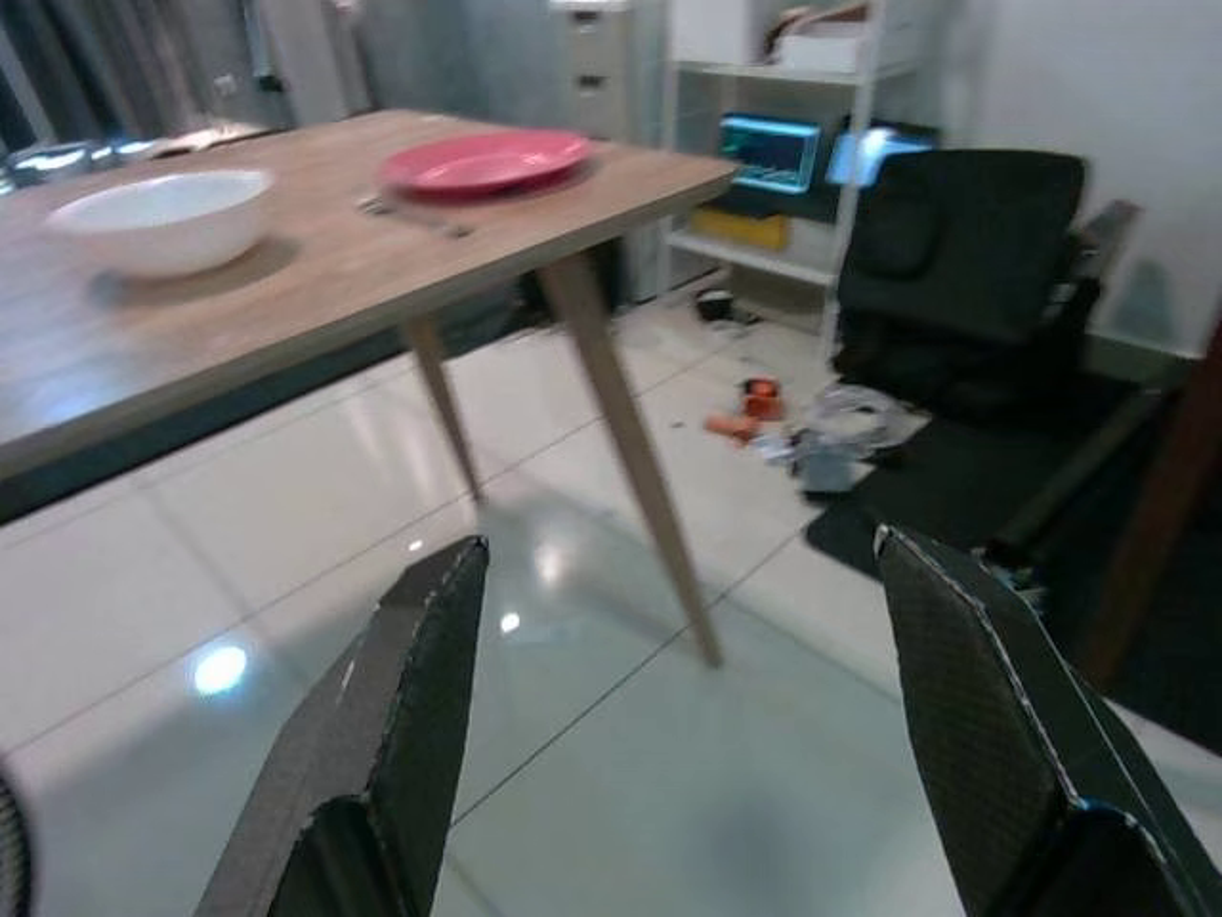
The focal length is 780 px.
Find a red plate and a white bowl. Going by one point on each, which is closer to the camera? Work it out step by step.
Red plate: pixel (482, 163), depth ≈ 80.7 cm
White bowl: pixel (176, 224), depth ≈ 55.4 cm
Depths: 55.4 < 80.7
Closer: white bowl
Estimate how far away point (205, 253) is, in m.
0.582
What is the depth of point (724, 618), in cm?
112.9
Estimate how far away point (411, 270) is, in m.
0.576
